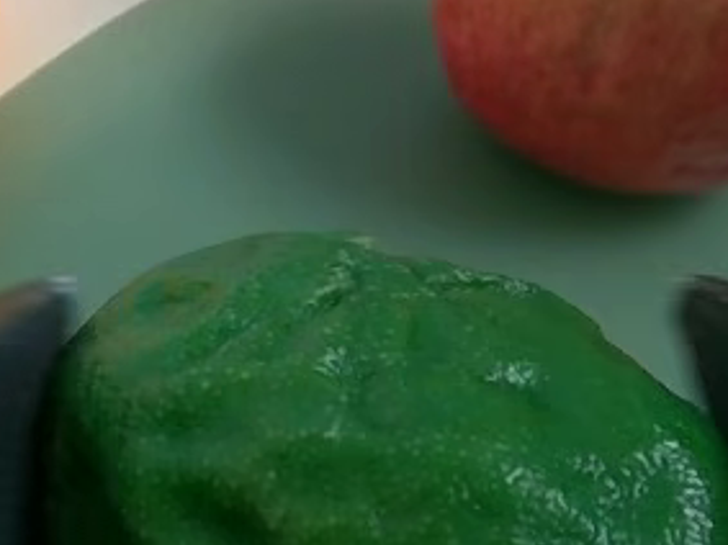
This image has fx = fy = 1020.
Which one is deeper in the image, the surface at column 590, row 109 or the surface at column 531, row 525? The surface at column 590, row 109, I'd say.
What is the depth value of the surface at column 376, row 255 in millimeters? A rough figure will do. 94mm from the camera.
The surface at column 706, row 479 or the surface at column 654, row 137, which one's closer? the surface at column 706, row 479
